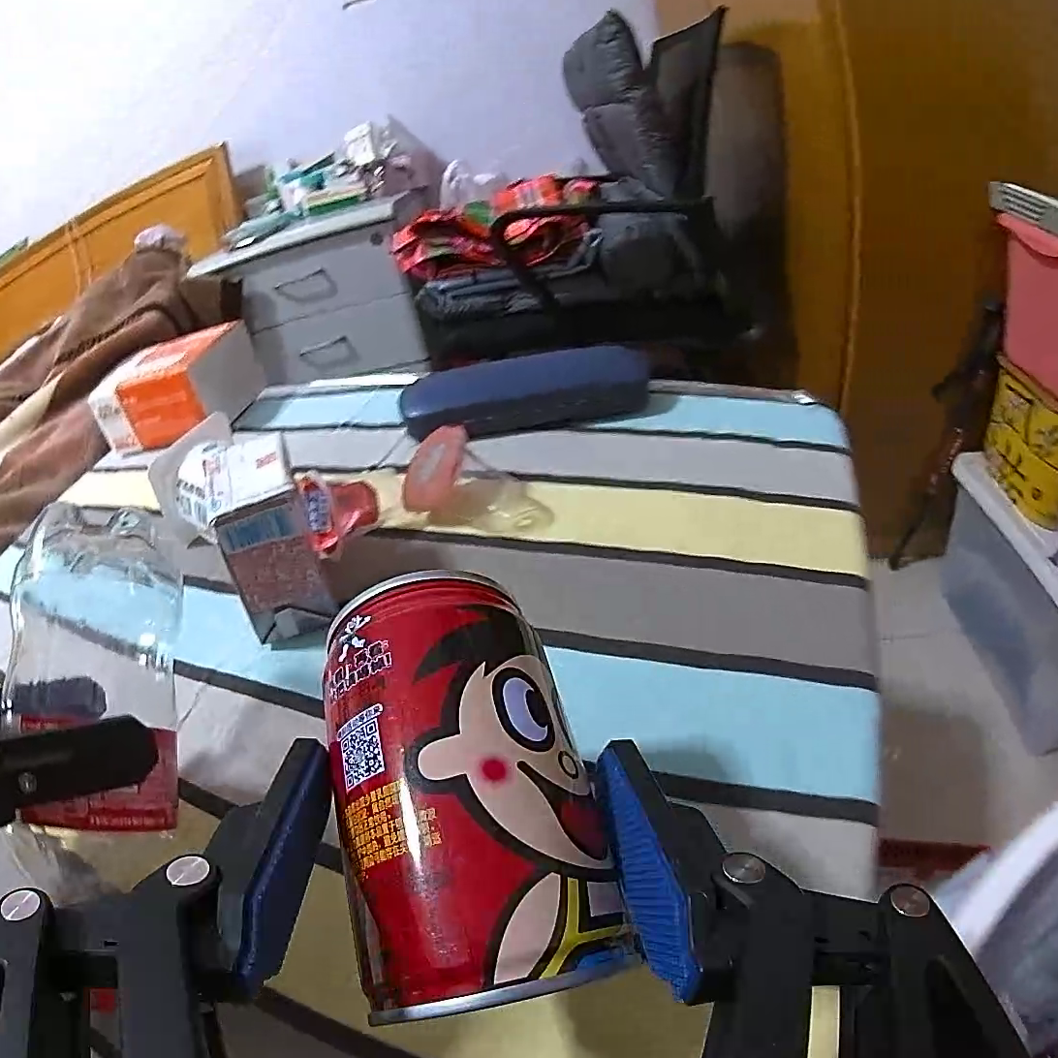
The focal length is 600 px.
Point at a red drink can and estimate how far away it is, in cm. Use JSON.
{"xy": [462, 789], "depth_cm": 8.8}
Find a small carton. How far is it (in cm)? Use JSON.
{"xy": [268, 556], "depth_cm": 21.5}
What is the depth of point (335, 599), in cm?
25.8
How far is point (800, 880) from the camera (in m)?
0.13
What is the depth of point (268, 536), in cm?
20.9
